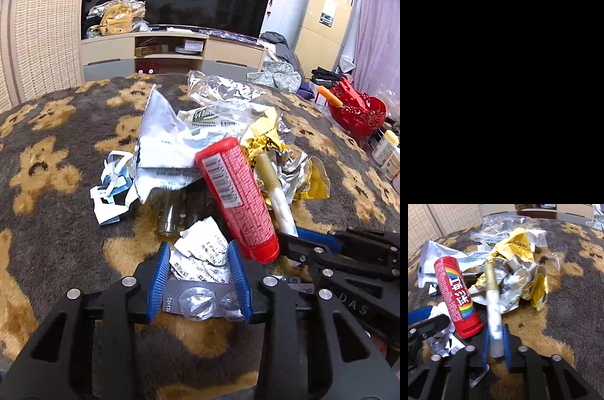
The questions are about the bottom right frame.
Question: What's the camera depth reading for the white pen at pixel [494, 324]?
Answer: Around 10.8 centimeters

Question: What distance is the point at [475, 214] from the camera at?
Answer: Around 75.7 centimeters

Question: What's the distance between the red tube at pixel [457, 297] and the point at [582, 298]?
Answer: Around 15.3 centimeters

Question: For this image, determine the depth of the point at [452, 331].
Answer: Around 13.2 centimeters

Question: How far away does the point at [468, 231] sit from the point where this was shot?
Answer: Around 36.9 centimeters

Question: The yellow wrapper at pixel [519, 243] is how far from the point at [580, 344]?
Answer: Around 13.4 centimeters

